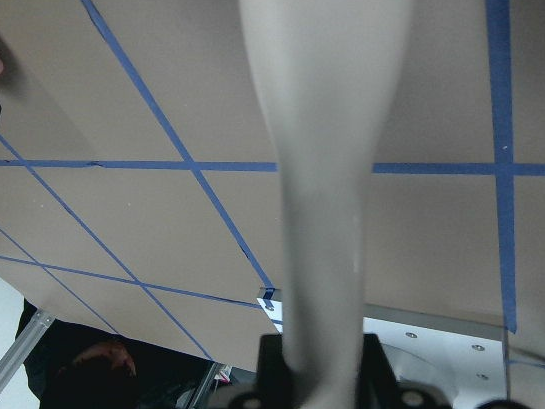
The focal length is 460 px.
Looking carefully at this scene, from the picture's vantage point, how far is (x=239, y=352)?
736 mm

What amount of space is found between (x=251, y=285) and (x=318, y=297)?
40.9 cm

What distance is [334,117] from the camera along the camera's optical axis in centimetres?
11.6

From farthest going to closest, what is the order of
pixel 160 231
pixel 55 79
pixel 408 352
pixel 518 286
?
pixel 160 231, pixel 408 352, pixel 55 79, pixel 518 286

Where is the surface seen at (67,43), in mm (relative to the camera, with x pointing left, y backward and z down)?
(147, -332, -115)

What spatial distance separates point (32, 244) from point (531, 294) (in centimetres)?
67.3

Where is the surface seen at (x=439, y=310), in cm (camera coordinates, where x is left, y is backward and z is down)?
(-14.9, -41.1, 9.5)

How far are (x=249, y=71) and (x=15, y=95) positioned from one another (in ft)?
0.82

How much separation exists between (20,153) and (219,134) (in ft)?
0.90

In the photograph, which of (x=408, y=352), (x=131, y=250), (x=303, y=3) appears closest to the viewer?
(x=303, y=3)

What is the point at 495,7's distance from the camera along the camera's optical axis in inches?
7.87

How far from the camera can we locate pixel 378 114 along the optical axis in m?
0.12

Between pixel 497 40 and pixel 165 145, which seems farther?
pixel 165 145

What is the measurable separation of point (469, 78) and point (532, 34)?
0.04 meters

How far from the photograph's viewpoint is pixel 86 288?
2.588 feet

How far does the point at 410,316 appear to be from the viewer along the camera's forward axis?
0.43 meters

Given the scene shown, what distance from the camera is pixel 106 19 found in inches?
11.77

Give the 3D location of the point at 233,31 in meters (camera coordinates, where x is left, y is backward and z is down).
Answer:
(0.023, -0.267, -0.101)

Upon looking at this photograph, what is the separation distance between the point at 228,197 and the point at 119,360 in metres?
0.94

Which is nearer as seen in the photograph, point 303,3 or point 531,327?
point 303,3

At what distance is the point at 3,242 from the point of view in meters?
0.77

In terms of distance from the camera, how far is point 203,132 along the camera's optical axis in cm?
34.9
